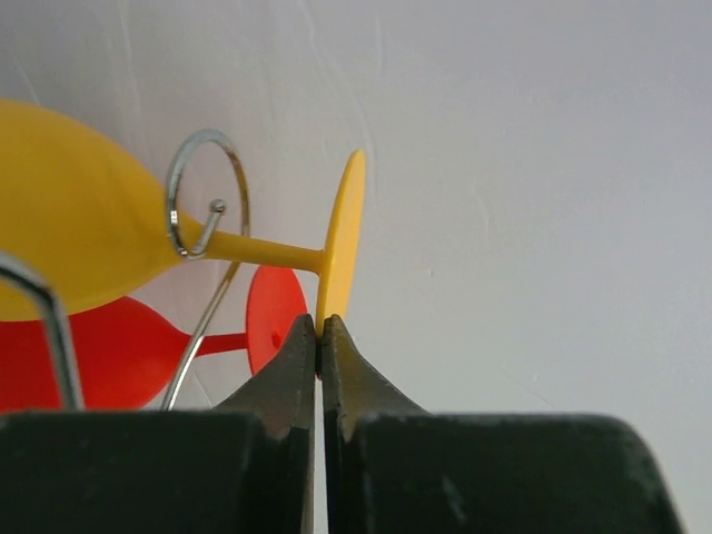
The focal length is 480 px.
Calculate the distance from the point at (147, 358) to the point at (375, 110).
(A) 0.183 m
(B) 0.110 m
A
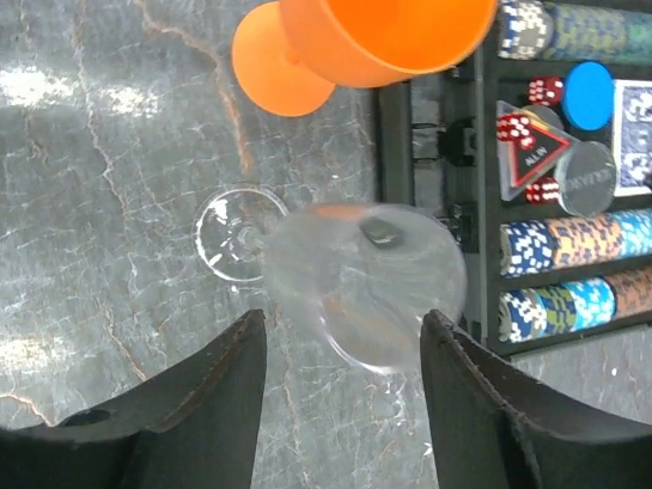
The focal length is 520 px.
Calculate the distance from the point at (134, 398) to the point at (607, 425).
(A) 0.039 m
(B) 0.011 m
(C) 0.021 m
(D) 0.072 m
D
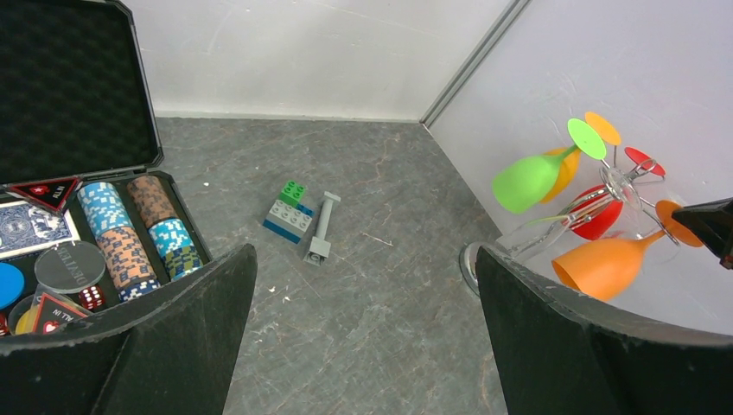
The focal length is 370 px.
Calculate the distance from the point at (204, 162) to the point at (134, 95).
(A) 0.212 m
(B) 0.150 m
B
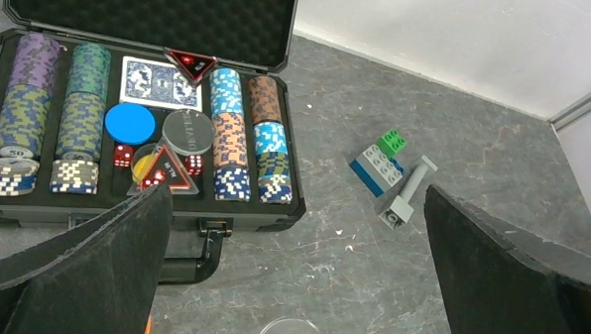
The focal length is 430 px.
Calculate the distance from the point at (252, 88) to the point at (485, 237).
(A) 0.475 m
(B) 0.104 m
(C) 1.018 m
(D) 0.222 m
A
